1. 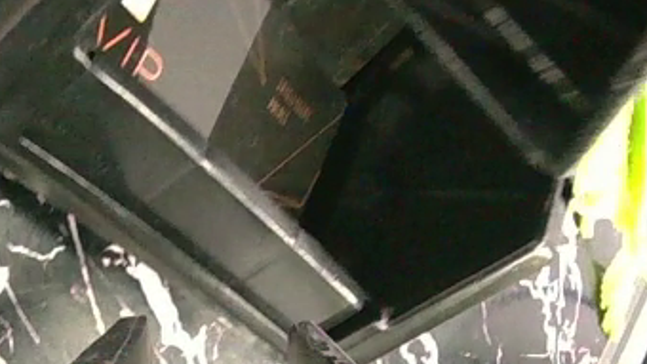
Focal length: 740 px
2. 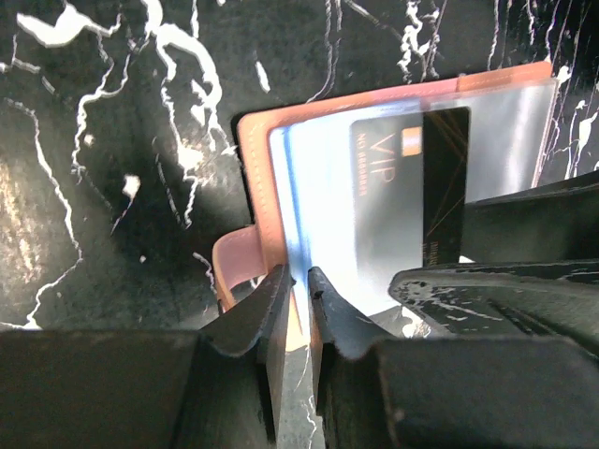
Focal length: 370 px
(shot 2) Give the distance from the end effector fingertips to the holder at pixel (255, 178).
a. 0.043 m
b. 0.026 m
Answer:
a
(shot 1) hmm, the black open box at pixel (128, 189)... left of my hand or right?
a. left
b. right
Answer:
a
